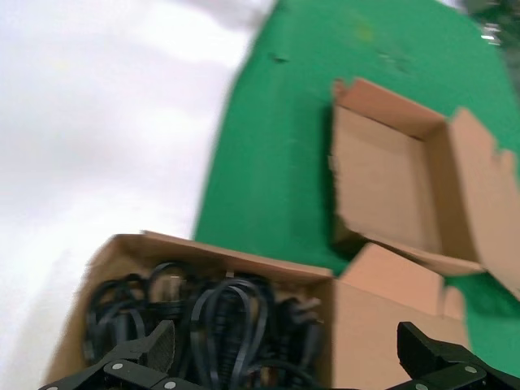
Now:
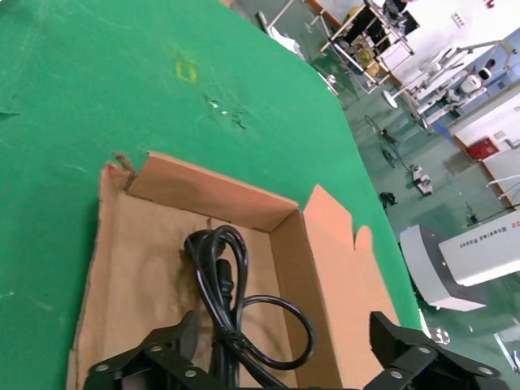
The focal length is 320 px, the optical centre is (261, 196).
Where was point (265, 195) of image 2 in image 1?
[420, 108]
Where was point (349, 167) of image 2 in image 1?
[498, 107]
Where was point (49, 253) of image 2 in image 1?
[306, 126]
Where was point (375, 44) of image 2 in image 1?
out of view
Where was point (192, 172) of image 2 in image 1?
[377, 89]
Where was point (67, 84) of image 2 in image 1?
[302, 44]
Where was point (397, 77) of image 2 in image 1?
out of view
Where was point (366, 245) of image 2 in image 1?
[504, 166]
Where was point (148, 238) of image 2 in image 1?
[348, 128]
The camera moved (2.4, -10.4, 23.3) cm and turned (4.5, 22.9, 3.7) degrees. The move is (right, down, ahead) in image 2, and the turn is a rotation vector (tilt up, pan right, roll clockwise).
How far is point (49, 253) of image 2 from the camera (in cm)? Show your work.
In image 1: (306, 126)
Lens distortion: small
Without the rotation = (306, 126) rotated by (-4.5, -22.9, -3.7) degrees = (172, 152)
Shift in x = 172 - 49 = 123 px
Pixels from centre = 172 - 261 = -89 px
Depth = (focal length * move right - pixels from centre * move ahead) / shift = (320 * 2.4 - (-89) * 23.3) / 123 = (768 - (-2073.7)) / 123 = 2841.7 / 123 = 23.1 cm
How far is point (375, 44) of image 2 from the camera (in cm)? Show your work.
In image 1: out of view, so can't triangulate
Depth ≈ 412.3 cm
